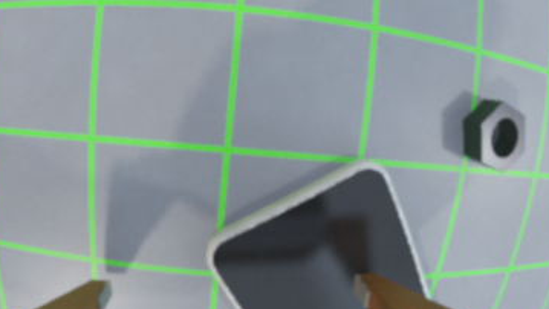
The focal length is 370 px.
- Determine the axial distance between the fingertips and the spot at pixel (109, 158). [centimetres]
- About 0.5 cm.
- Need to align with the phone: what's my horizontal and vertical correction in centimetres?
- Right 3.1 cm, up 1.6 cm.
- If I'm looking through this camera, how far away is the phone in centimetres?
- About 13.0 cm.
